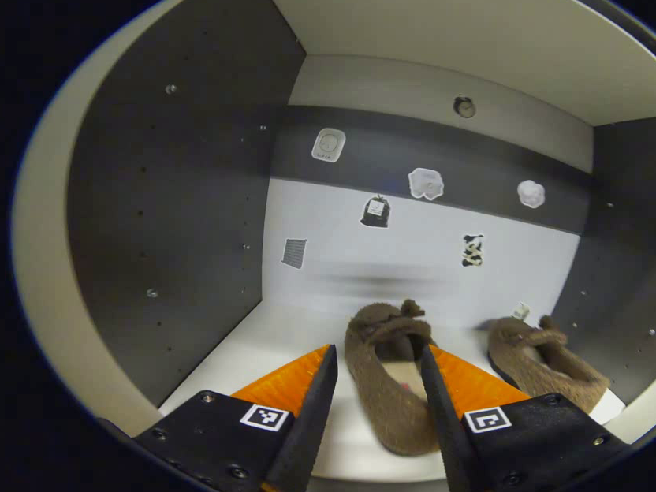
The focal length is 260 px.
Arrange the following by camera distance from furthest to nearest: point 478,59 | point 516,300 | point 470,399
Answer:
1. point 516,300
2. point 478,59
3. point 470,399

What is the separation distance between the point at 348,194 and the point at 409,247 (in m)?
0.111

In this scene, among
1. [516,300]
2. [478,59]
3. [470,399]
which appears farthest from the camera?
[516,300]

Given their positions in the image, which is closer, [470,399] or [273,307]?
[470,399]

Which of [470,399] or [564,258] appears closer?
[470,399]

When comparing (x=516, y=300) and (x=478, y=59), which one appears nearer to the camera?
(x=478, y=59)

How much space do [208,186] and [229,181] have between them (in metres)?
0.035

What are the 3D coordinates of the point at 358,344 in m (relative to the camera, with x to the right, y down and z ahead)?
(0.025, 0.106, 0.222)

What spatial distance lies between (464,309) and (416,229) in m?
0.160

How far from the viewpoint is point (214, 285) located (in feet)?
0.802

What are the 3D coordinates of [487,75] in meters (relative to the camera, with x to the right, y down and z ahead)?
(0.201, -0.272, 0.217)

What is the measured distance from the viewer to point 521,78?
0.185 meters

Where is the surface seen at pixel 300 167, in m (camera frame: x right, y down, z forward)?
(-0.039, -0.114, 0.312)

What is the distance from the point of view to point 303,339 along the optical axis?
302mm

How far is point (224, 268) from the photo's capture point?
0.263 meters

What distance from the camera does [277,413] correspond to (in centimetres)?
6.8

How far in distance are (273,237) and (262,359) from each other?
0.605 feet

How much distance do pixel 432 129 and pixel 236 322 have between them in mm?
376

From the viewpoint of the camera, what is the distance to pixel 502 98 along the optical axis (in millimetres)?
226

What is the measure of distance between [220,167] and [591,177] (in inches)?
19.86

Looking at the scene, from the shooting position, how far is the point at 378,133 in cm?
28.0

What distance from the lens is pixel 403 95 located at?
0.259m

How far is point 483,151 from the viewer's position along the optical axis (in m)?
0.256
